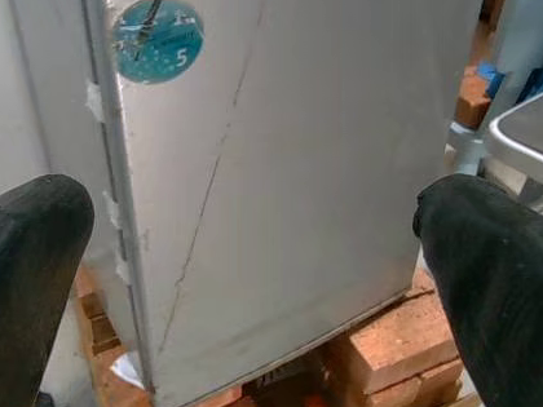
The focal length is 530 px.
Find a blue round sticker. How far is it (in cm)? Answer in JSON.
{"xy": [157, 51], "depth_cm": 41.4}
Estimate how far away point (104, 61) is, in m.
0.407
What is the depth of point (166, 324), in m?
0.590
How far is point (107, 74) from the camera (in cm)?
41.1
